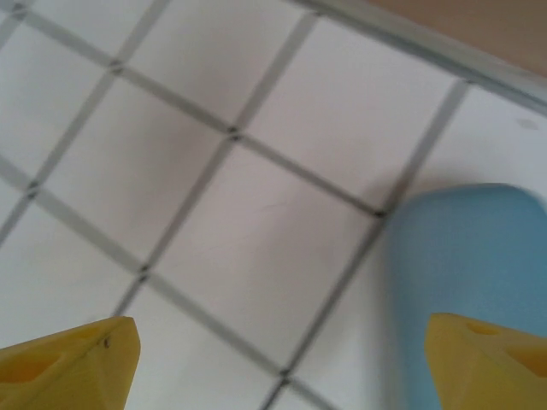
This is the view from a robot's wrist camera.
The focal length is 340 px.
> is the camera less than 13 inches away from point x=186, y=383
Yep
> Need depth of point x=215, y=373 from the camera. Answer in a sentence.
From the viewpoint of this photo, point x=215, y=373 is 7.3 inches away.
> What distance separates point x=395, y=257 from the camera? Tell me briefly.
Along the camera's viewing axis, point x=395, y=257 is 6.5 inches out.
> What is the direct line distance between point x=215, y=373 and point x=261, y=160? Tell me briefly.
The distance from point x=215, y=373 to point x=261, y=160 is 4.9 inches.
> i need the depth for point x=261, y=160
Tell me briefly.
Judging by eye, point x=261, y=160 is 7.9 inches from the camera.
> Distance, point x=288, y=360 to point x=498, y=57? Answer in a sentence.
Measured point to point, point x=288, y=360 and point x=498, y=57 are 8.1 inches apart.
> Less than 16 inches between the lens and point x=498, y=57?
Yep
